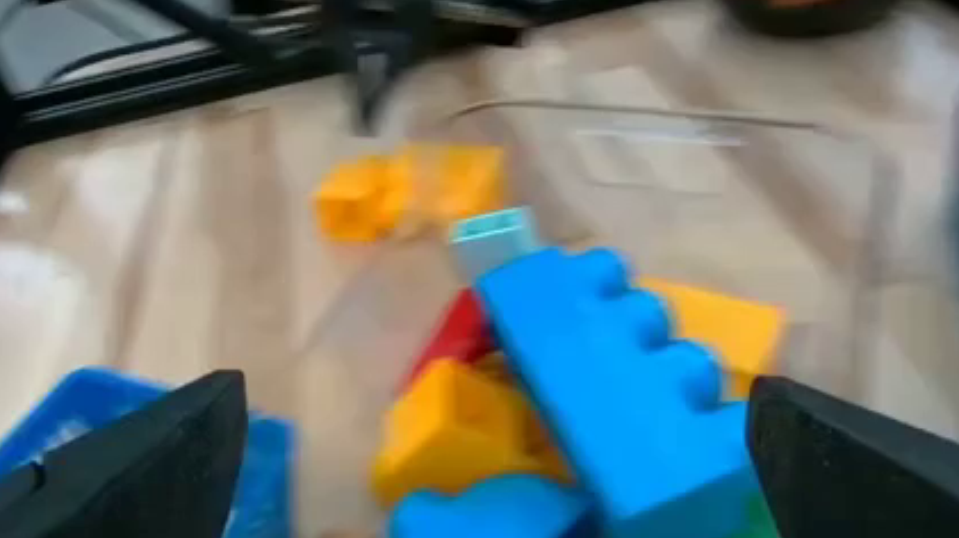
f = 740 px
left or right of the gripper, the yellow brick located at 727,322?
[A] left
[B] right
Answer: [B] right
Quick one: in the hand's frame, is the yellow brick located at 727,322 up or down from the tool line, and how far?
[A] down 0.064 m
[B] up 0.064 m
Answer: [A] down 0.064 m
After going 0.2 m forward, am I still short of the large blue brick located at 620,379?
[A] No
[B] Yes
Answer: [A] No
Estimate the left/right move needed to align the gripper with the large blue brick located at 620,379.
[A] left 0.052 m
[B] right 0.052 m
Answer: [B] right 0.052 m
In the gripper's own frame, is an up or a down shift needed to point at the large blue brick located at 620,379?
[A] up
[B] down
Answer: [B] down
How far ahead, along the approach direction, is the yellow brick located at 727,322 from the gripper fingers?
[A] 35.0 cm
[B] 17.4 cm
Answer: [B] 17.4 cm
